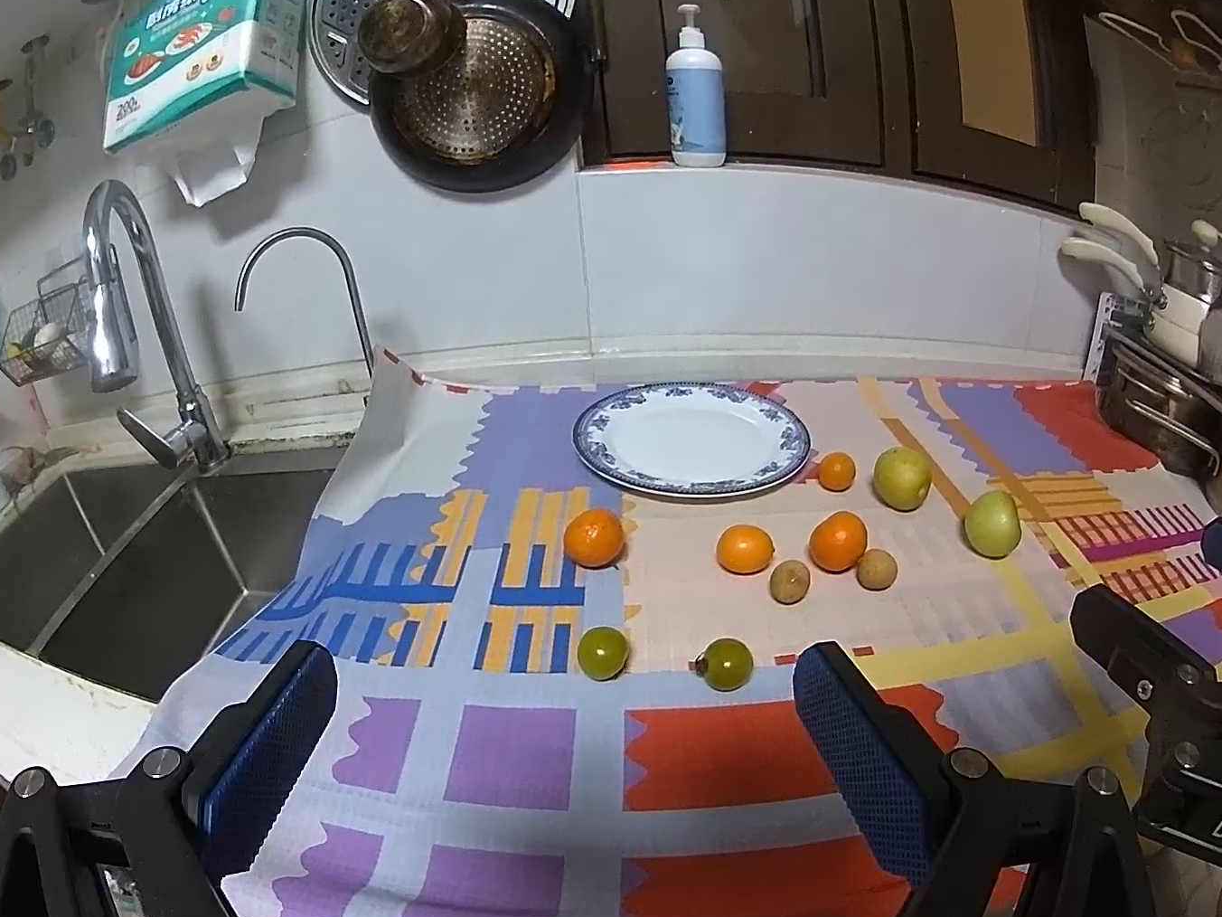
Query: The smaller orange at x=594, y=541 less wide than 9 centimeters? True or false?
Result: True
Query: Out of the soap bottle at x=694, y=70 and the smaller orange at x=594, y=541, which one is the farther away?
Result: The soap bottle
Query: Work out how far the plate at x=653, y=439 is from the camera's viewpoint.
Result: About 50.9 centimeters
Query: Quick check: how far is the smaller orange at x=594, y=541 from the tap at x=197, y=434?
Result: About 52.7 centimeters
